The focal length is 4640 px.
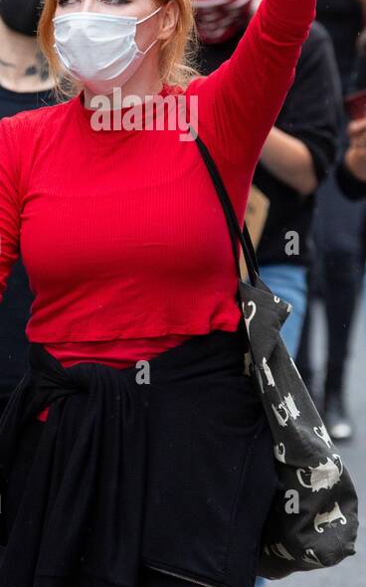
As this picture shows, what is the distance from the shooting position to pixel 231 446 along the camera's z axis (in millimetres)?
7524

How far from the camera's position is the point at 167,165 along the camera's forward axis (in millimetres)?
7539

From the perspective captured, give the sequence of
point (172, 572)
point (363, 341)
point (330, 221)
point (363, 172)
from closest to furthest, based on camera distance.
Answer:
point (172, 572) < point (363, 172) < point (330, 221) < point (363, 341)

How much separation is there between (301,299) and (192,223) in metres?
5.01

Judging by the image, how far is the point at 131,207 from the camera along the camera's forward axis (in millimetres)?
7476

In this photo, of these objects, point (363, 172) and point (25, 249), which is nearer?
point (25, 249)

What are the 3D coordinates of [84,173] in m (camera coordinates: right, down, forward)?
(-0.16, -0.20, 7.62)

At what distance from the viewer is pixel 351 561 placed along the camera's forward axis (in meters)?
14.4

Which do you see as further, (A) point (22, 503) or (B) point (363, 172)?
(B) point (363, 172)

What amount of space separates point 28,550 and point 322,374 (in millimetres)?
11717

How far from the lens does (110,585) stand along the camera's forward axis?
7.36 m

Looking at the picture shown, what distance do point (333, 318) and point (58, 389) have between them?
10477 mm

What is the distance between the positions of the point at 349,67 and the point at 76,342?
10.9m

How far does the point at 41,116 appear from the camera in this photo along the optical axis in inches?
311

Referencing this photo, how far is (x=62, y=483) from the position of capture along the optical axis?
294 inches

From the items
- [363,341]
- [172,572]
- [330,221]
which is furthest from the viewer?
[363,341]

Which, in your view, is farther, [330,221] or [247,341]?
[330,221]

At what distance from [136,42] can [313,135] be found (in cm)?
403

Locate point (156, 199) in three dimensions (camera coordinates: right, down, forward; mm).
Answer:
(-42, -151, 7476)

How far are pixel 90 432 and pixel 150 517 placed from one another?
17cm

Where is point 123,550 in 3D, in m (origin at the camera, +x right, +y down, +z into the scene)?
(-0.09, 0.41, 7.38)

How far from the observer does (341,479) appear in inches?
302

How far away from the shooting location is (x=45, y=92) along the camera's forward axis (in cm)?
991
